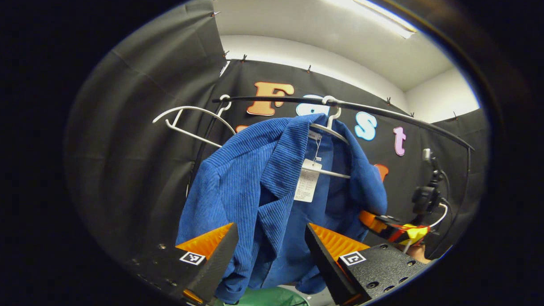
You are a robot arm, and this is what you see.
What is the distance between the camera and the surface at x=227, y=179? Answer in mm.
Approximately 174 mm.
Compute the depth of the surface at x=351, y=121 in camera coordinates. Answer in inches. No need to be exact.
I'd estimate 32 in.
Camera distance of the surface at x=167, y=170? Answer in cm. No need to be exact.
Approximately 61 cm.
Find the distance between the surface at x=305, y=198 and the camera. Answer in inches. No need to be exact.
Maybe 10 in.
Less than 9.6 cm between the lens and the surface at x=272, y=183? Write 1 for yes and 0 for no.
0
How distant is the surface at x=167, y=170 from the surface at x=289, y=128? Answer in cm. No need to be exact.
Best guess: 73 cm.
